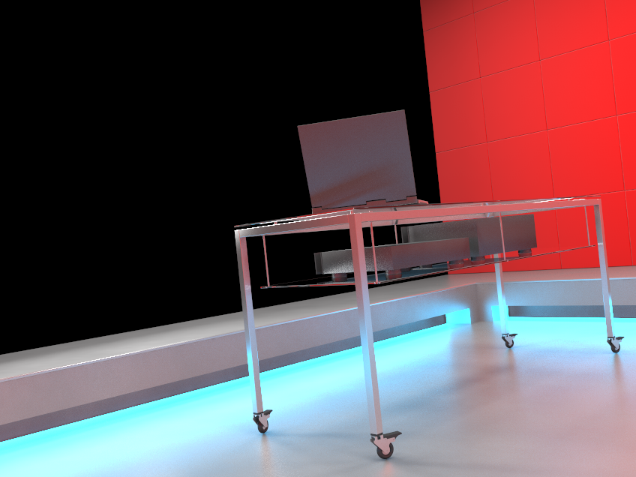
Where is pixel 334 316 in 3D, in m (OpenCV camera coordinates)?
(0.09, 0.40, 3.40)

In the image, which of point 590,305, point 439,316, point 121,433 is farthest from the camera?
point 439,316

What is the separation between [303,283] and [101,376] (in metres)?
0.95

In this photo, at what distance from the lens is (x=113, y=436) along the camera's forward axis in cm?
238

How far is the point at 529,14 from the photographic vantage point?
4.73m

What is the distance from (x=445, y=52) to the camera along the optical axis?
17.3 feet

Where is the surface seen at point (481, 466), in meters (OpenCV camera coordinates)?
(0.41, 0.58, 1.67)

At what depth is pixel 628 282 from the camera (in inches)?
140

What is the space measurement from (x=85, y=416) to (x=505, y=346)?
196 centimetres

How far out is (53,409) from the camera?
2.43 metres

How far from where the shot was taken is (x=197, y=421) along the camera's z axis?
2.47 metres

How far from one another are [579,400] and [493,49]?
11.3 feet

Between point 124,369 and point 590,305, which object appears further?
point 590,305

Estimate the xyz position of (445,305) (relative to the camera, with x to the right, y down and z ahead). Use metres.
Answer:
(0.78, 0.41, 4.05)

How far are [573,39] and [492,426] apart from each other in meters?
3.40

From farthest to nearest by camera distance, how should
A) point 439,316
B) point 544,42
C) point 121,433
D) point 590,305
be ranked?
point 544,42 > point 439,316 > point 590,305 > point 121,433

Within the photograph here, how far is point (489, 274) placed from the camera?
4965 mm

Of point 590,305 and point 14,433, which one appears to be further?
point 590,305

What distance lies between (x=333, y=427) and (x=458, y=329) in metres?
2.01

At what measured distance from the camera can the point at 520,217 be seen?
2.67m

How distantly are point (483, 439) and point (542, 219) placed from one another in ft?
10.5

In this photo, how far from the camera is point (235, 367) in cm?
321

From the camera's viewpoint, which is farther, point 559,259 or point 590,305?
point 559,259
